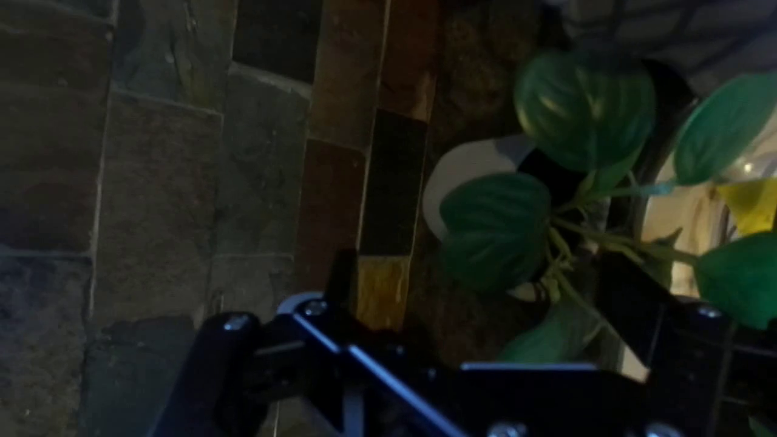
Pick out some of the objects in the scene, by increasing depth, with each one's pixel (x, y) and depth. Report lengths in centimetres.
green leafy plant: [592, 114]; 15.7 cm
white pot: [466, 162]; 21.6 cm
yellow object: [752, 204]; 22.8 cm
yellow object: [383, 283]; 31.0 cm

